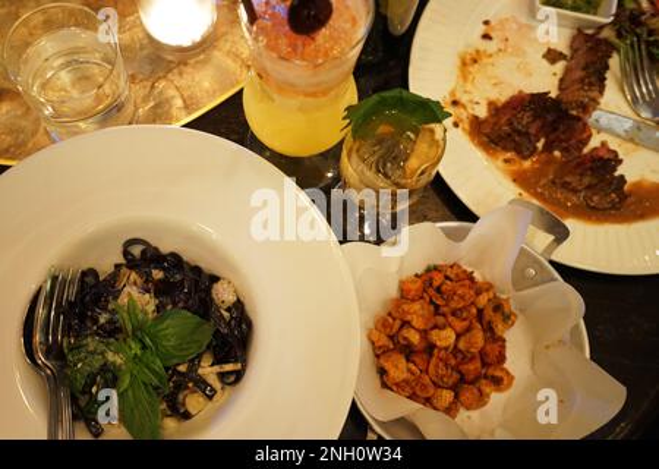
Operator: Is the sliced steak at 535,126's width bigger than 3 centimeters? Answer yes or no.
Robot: yes
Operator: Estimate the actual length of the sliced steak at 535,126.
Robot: 8.4 centimeters
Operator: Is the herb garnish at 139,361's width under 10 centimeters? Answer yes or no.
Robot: yes
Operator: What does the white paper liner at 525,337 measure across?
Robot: 20.6 centimeters
